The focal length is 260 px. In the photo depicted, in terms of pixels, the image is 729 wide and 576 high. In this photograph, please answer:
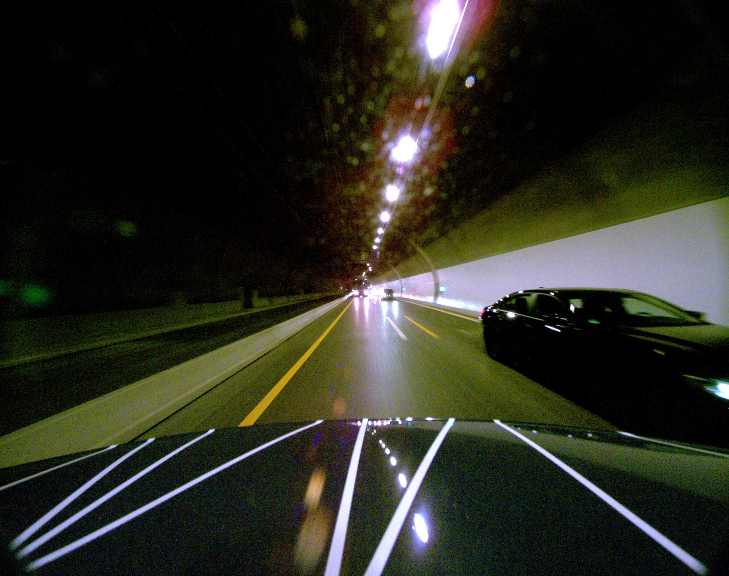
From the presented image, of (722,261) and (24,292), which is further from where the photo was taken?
(24,292)

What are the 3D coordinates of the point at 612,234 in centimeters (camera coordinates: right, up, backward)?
(651, 148, -678)

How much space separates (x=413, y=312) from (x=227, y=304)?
520 inches

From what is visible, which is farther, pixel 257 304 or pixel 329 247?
pixel 329 247

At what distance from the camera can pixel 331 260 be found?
3510 cm

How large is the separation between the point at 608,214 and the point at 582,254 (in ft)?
5.02

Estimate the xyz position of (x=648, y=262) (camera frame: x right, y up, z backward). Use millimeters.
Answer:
(6712, 663, -6091)

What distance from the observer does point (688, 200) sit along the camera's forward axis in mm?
5057

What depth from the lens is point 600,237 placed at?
7094mm

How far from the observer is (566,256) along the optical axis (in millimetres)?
8547

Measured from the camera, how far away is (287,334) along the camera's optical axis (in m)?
8.05

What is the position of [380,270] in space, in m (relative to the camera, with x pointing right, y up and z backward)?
(3.44, 4.90, -60.98)

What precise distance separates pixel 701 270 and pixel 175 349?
13.0 metres

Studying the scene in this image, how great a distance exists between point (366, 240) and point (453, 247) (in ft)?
57.9

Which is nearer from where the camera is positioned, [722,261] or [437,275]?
[722,261]

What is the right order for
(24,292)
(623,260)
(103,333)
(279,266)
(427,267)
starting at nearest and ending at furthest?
(623,260), (24,292), (103,333), (427,267), (279,266)

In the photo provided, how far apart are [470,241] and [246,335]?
39.9ft

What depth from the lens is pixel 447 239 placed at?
16.8m

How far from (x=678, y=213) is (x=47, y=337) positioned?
16.7 metres

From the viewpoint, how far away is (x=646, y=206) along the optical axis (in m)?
5.76

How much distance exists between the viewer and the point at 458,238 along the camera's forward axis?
49.8ft

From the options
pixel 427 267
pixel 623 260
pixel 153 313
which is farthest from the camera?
pixel 427 267

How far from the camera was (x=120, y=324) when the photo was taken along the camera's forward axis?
10262mm
